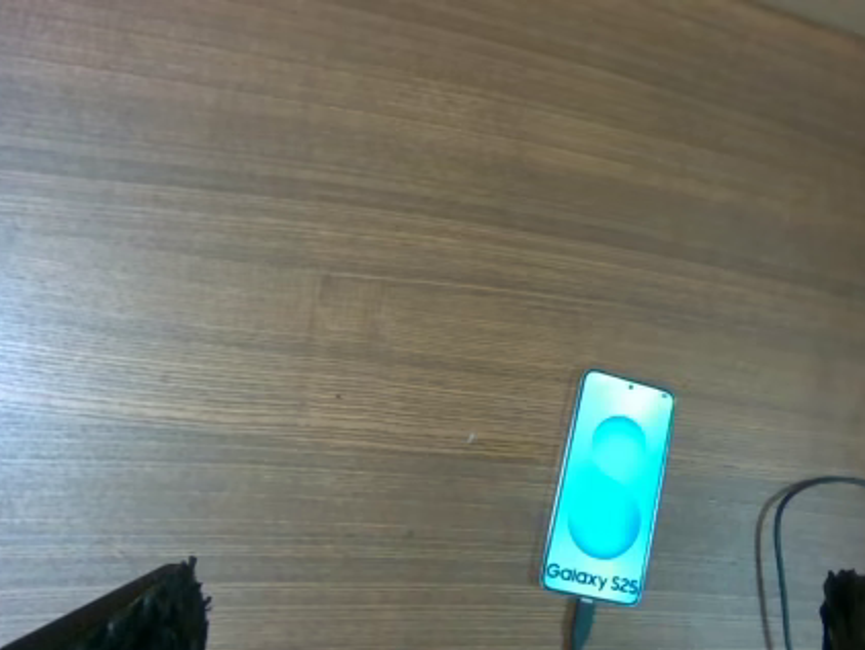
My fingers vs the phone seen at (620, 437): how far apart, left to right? 61 mm to the right
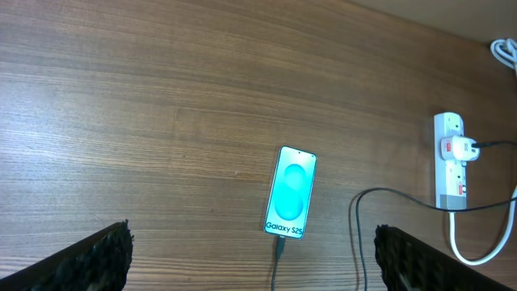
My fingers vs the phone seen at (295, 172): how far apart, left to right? 61 mm to the right
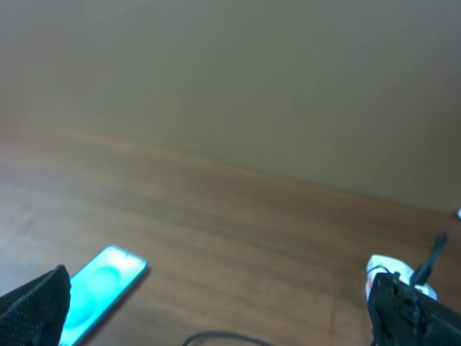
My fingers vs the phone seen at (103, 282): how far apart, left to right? 145 mm to the left
